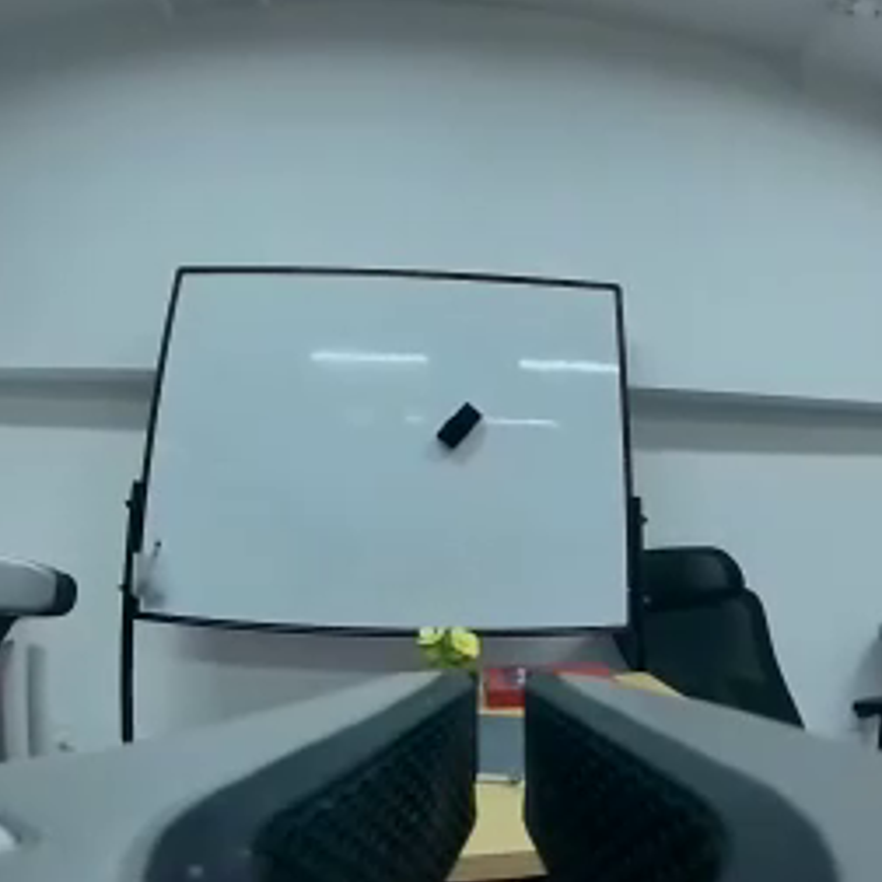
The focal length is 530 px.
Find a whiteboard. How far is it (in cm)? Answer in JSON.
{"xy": [397, 449], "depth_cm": 124.3}
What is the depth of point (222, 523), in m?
1.154
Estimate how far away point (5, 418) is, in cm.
138.9
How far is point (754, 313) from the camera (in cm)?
162.1
